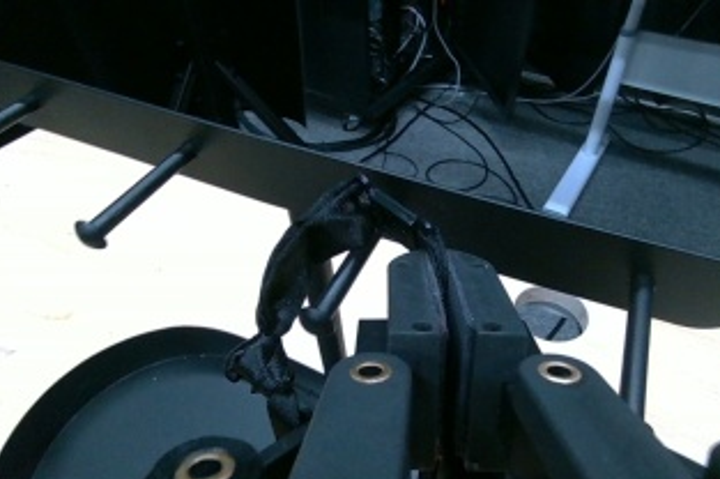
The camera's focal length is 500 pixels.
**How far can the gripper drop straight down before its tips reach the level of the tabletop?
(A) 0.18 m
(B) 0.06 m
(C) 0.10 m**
(A) 0.18 m

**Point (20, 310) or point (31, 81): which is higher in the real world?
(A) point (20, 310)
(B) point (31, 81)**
(B) point (31, 81)

